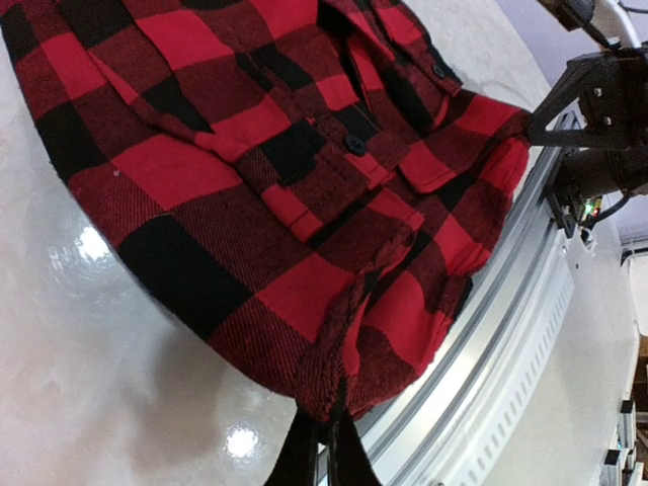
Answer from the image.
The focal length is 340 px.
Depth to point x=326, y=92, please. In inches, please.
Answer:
6.6 inches
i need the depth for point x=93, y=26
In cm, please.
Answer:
11.6 centimeters
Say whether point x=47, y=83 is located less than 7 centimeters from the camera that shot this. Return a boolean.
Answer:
False
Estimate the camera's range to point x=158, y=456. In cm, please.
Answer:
11.0 centimeters
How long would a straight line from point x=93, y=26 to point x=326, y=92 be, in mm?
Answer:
123 millimeters
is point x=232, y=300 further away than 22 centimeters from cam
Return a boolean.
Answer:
False
